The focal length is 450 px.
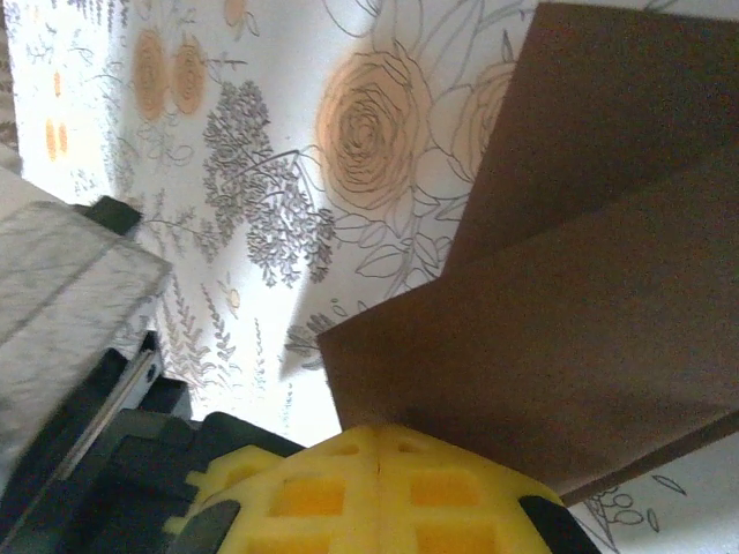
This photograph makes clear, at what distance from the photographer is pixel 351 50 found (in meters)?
0.12

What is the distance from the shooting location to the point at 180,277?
209 millimetres

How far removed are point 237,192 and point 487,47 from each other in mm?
105

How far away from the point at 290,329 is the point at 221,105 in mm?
86

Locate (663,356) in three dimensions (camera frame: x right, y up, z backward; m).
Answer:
(0.042, -0.012, -0.065)

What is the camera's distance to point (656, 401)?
68mm

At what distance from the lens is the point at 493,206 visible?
0.09 metres

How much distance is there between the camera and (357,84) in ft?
0.38

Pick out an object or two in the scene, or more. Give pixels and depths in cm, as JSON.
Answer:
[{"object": "paper", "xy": [577, 300], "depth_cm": 6.6}]

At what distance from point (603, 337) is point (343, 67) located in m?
0.09

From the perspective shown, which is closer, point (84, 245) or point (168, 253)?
point (84, 245)

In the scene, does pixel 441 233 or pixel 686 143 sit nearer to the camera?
pixel 686 143

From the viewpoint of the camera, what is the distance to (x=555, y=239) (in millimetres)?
65

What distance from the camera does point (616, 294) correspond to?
0.06 meters

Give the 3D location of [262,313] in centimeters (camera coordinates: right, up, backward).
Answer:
(-3.9, -1.3, -16.1)

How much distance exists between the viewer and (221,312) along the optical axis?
18.4cm

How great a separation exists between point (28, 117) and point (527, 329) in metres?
0.51

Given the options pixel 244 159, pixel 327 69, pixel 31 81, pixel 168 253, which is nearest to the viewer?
pixel 327 69
